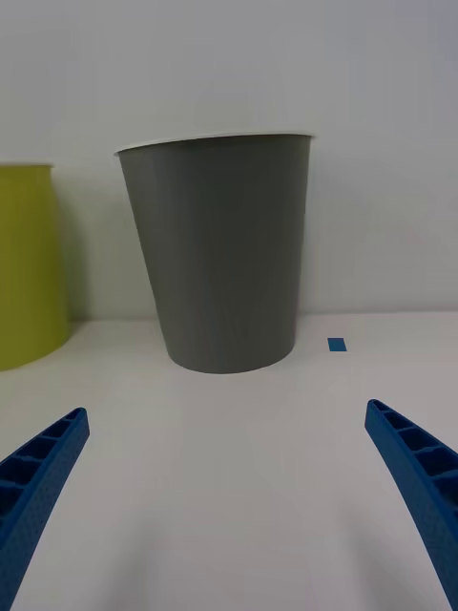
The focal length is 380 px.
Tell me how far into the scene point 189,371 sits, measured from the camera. Roughly 40.7 centimetres from the viewpoint.
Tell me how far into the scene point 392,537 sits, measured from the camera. Roughly 20.6 centimetres from the viewpoint.
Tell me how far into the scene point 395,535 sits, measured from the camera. Roughly 20.7 centimetres from the viewpoint.
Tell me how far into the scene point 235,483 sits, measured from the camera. Roughly 25.1 centimetres from the viewpoint.
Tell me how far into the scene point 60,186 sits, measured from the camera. Roughly 52.2 centimetres from the viewpoint.
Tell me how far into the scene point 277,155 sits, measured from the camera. Roughly 32.9 centimetres from the viewpoint.
